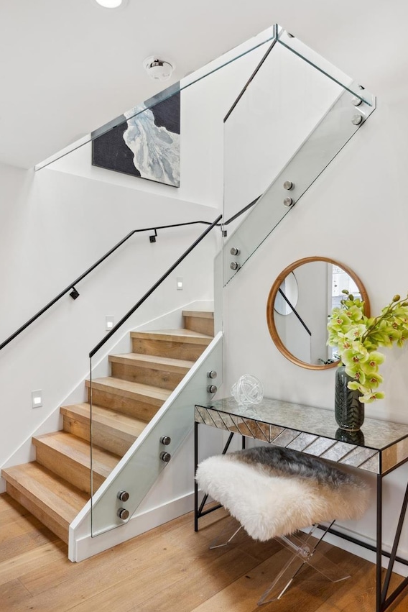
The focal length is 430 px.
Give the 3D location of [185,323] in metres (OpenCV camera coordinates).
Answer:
(-0.13, 0.12, 2.90)

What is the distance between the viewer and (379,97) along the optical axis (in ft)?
7.24

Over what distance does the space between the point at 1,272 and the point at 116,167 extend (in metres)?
1.45

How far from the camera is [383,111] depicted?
2.22 metres

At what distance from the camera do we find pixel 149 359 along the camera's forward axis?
2695 millimetres

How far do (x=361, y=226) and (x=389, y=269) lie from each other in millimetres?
281

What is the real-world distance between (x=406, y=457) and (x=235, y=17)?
1986 millimetres

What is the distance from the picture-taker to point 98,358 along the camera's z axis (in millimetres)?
2377

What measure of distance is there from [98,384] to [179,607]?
3.74ft

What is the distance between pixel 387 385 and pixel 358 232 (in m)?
0.82

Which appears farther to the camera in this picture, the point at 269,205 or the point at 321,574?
the point at 269,205

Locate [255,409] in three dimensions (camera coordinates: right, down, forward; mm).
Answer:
(296, 596, 2459)

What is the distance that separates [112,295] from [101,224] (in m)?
0.64

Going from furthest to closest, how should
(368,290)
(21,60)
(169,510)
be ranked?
(169,510), (368,290), (21,60)

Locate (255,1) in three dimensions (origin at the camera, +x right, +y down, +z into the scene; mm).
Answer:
(185, -1096, 1526)

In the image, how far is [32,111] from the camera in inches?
91.3

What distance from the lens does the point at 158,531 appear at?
8.50 ft

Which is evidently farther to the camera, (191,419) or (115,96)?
(191,419)

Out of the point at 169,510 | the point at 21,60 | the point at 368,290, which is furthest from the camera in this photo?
the point at 169,510

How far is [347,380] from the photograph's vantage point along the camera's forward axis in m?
2.02

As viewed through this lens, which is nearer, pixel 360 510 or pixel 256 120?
pixel 360 510

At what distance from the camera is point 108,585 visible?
2066mm

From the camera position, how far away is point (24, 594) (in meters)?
2.02
